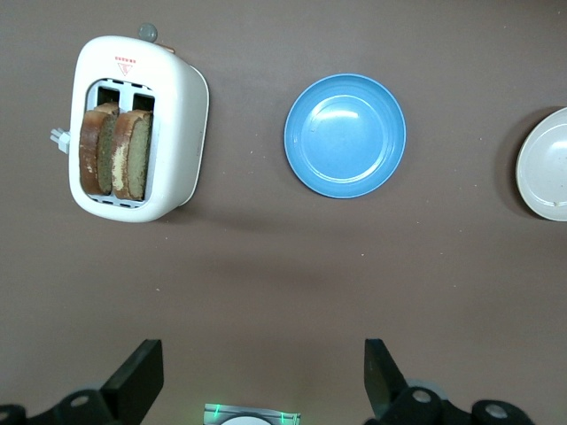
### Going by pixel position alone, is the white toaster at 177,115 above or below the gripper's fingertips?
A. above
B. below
A

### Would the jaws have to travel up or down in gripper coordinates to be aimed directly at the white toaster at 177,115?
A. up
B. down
A

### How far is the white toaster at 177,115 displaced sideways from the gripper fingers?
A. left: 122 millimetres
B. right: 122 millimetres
A

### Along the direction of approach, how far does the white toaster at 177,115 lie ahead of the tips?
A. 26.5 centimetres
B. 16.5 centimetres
A

